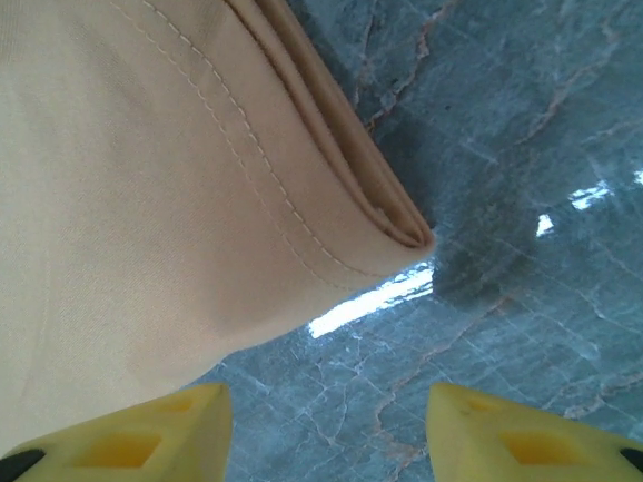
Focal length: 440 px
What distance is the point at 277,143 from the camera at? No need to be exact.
90mm
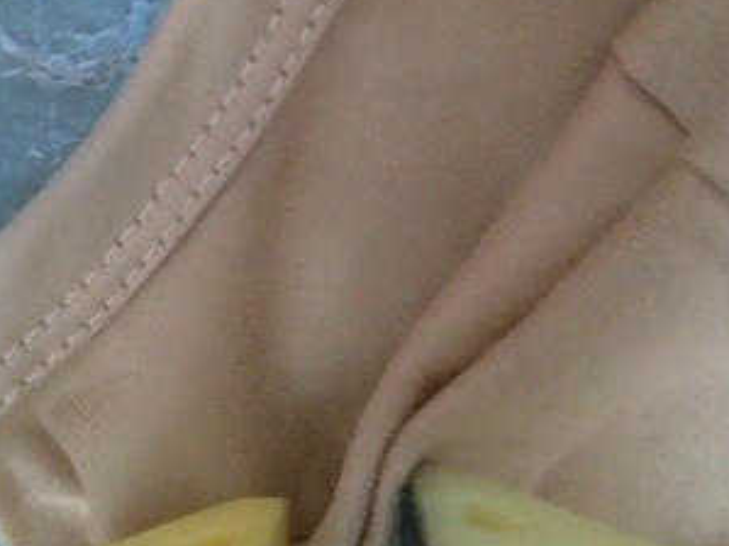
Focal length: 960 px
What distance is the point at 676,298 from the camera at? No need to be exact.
88mm
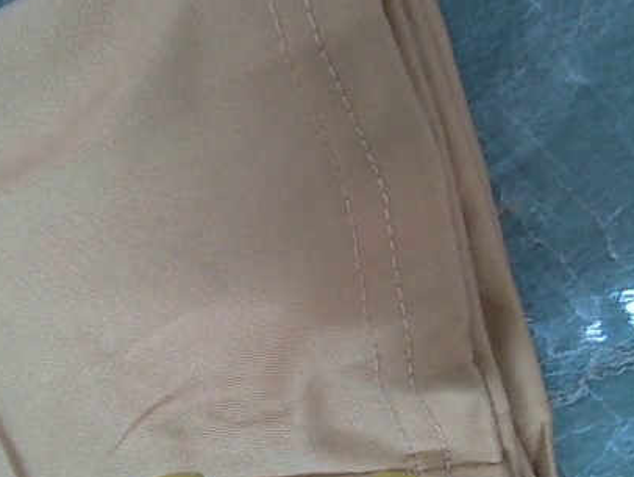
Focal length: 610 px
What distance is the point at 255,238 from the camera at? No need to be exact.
123mm
